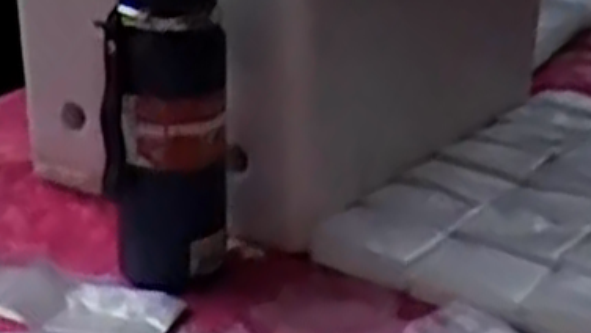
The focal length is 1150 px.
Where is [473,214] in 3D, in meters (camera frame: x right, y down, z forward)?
(0.134, 0.036, 0.861)

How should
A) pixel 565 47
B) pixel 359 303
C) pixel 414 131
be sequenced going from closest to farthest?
pixel 359 303 → pixel 414 131 → pixel 565 47

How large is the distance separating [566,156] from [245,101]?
30.8 centimetres

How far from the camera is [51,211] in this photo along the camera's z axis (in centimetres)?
92.3

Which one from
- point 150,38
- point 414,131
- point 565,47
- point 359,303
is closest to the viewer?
point 150,38

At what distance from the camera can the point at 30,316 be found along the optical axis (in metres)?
0.767

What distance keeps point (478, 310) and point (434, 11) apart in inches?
8.83

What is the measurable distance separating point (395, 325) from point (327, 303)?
58mm

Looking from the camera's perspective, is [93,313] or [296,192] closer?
[93,313]

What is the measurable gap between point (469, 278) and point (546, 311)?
0.188 ft

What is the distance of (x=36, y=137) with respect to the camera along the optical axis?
968 millimetres

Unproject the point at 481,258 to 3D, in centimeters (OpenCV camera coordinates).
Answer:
(13.0, 6.4, 79.7)

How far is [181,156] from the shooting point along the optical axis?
0.773 m

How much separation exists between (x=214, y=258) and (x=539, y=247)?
0.231 m

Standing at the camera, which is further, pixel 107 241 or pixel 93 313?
pixel 107 241

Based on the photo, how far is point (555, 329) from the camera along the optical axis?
2.451ft

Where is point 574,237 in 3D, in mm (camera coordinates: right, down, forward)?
(203, 52, 830)

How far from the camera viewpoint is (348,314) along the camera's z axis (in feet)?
2.579

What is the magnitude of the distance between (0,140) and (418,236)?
43.5 centimetres

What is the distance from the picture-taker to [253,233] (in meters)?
0.874

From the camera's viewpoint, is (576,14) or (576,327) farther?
(576,14)

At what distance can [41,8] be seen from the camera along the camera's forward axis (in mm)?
909

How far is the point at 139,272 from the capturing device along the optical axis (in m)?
0.825
